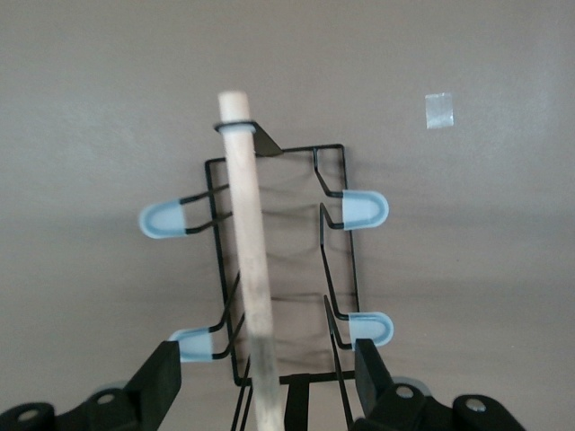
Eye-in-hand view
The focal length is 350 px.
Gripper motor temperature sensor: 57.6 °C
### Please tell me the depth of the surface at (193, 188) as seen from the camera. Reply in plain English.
The surface at (193, 188) is at a depth of 0.338 m.

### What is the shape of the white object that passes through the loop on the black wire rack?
A long, straight cylinder.

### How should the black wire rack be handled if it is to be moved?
Grasp its frame firmly and keep it steady.

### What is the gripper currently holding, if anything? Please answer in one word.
Nothing.

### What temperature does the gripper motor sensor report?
The gripper motor sensor reports a temperature of 57.6 °C.

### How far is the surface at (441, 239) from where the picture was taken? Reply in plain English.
The surface at (441, 239) is at a depth of 0.329 m.

